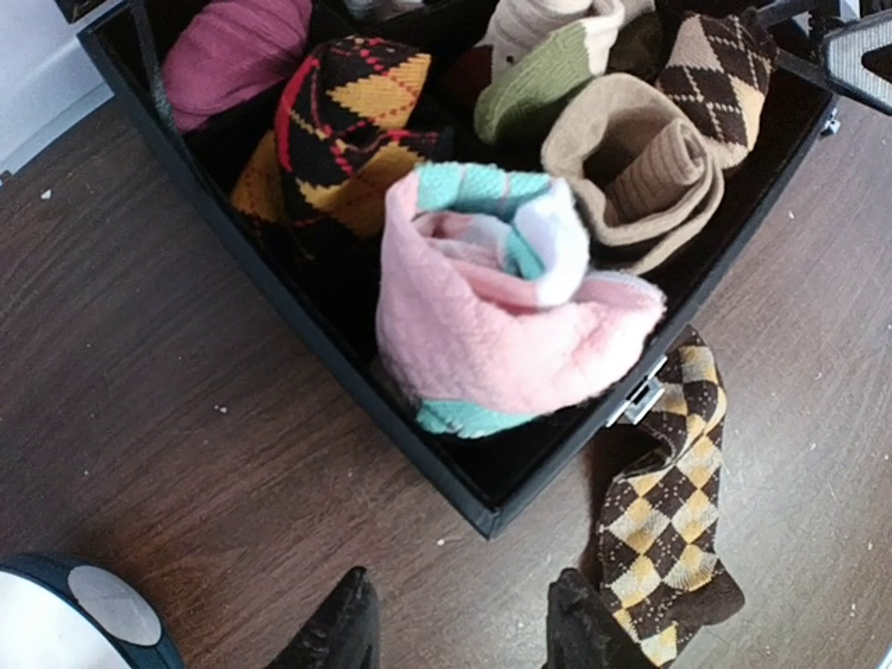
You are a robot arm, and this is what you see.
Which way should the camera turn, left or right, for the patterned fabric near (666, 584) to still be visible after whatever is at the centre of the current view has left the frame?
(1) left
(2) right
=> 2
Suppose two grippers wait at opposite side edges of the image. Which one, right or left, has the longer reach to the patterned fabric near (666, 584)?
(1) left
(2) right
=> 1
